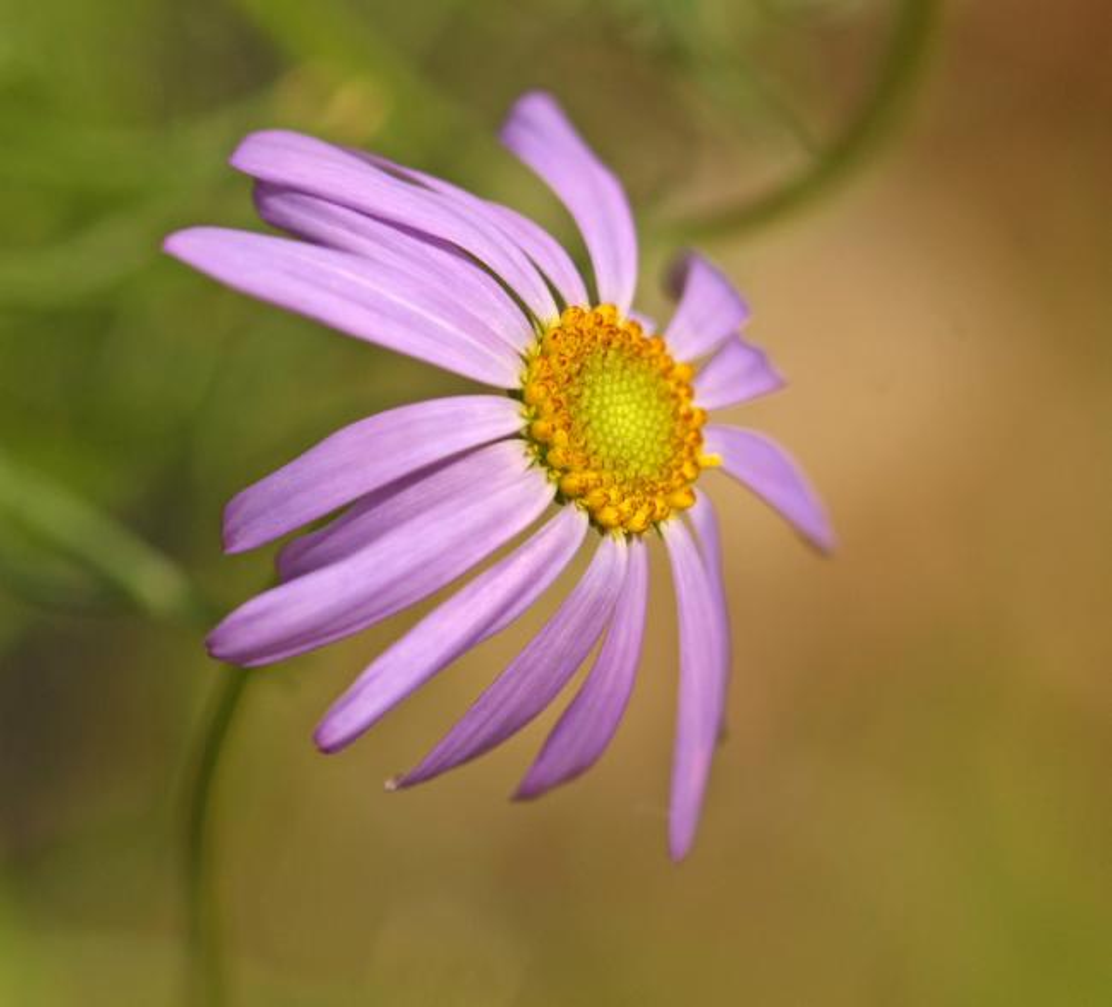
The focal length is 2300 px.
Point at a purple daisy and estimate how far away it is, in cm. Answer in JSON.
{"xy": [500, 448], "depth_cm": 8.6}
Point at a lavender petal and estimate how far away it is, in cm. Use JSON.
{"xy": [348, 300], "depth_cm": 7.9}
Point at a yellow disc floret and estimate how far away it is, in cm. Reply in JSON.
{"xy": [613, 419], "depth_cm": 9.0}
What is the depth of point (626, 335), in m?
0.093
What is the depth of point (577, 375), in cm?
8.9
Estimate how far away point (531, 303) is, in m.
0.089
